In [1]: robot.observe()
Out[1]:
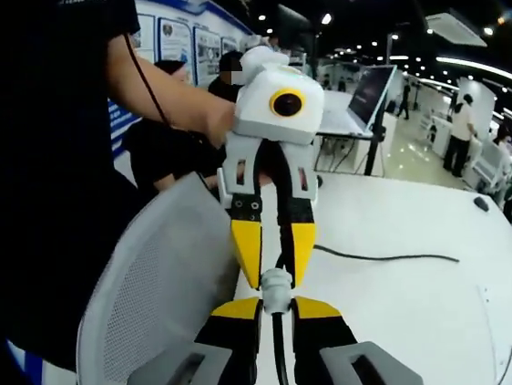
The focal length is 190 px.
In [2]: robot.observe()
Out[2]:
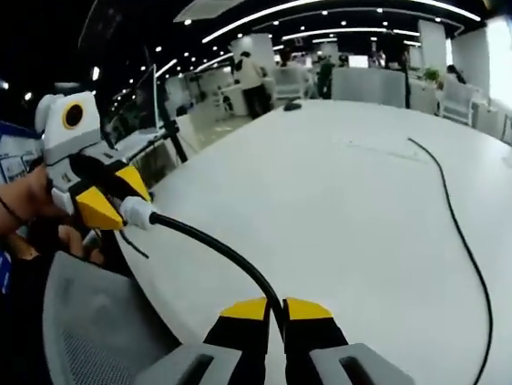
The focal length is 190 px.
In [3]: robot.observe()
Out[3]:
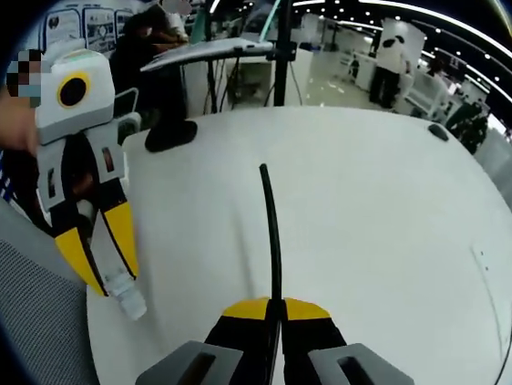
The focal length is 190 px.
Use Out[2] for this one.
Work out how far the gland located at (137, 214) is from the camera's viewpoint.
10.7 cm

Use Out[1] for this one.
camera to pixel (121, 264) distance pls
19.7 cm

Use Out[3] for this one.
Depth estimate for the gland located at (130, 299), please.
8.4 cm

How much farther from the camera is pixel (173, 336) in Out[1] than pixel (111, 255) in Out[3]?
3.7 cm

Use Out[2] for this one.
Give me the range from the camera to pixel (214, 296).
23.6 cm

